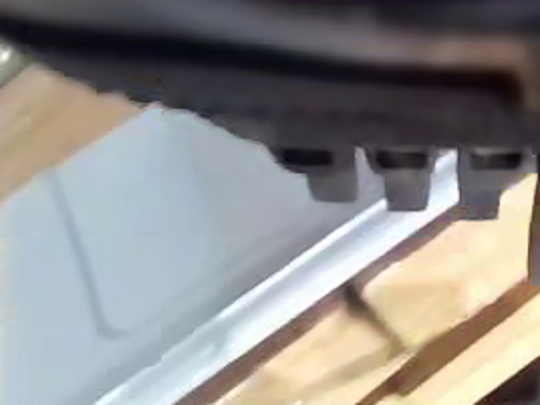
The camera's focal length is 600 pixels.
Input: In terms of distance to the camera, which is greater: the surface at (488, 291) or the surface at (492, 212)? Format: JSON
Output: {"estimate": "surface at (488, 291)"}
Input: Judging from the image, how far is the surface at (488, 291) from the surface at (504, 15), in mm? Format: JSON
Output: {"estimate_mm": 453}
Input: Depth estimate for the surface at (486, 123), please. I need it in mm. Format: JSON
Output: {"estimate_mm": 69}
Input: Give the depth of the surface at (307, 315) relative to the camera. I need it in mm. Format: JSON
Output: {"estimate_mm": 421}
Input: The surface at (504, 15) and the surface at (206, 403): which one is nearer to the camera? Format: JSON
Output: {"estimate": "surface at (504, 15)"}
Input: Estimate the distance from the camera to the surface at (444, 285). I need it in mm. Format: JSON
Output: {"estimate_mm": 446}
Input: What's the straight distance from the surface at (486, 123) over to the surface at (492, 212), in mm? Format: JSON
Output: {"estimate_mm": 59}
